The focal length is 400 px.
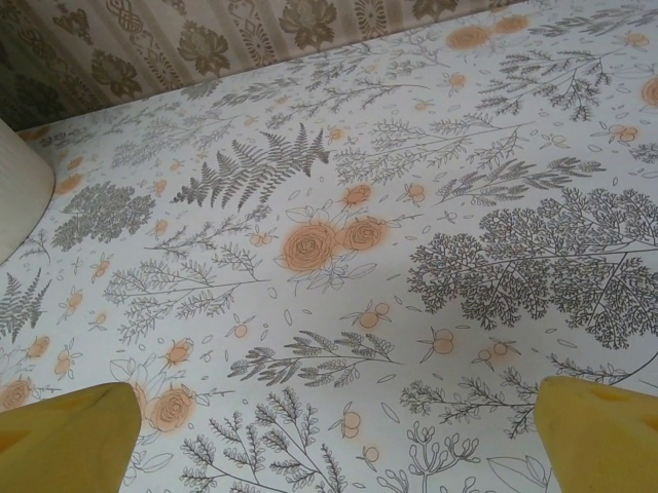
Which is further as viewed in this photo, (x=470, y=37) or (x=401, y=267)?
(x=470, y=37)

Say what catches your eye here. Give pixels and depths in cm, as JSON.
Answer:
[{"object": "table", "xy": [432, 154], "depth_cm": 31.5}]

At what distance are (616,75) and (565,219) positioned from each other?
0.476 ft

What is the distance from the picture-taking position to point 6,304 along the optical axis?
0.368m

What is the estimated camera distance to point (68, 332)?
12.76 inches

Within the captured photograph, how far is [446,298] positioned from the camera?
0.244 meters

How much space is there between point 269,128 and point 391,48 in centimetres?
15.3

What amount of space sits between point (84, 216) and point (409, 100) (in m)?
0.345

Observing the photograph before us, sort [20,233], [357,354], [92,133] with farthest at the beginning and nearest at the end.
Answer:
[92,133]
[20,233]
[357,354]

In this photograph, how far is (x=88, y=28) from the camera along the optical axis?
49.2cm

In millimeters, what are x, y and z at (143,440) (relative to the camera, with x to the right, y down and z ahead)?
(-119, 122, 251)

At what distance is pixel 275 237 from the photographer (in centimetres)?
31.4

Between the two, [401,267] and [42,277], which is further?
[42,277]

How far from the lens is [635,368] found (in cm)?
19.4

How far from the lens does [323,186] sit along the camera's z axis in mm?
331

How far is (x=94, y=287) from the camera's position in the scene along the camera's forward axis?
13.60 inches

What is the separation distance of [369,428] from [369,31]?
432 millimetres

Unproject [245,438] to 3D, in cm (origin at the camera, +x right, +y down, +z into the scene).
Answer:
(-5.1, 11.2, 23.2)
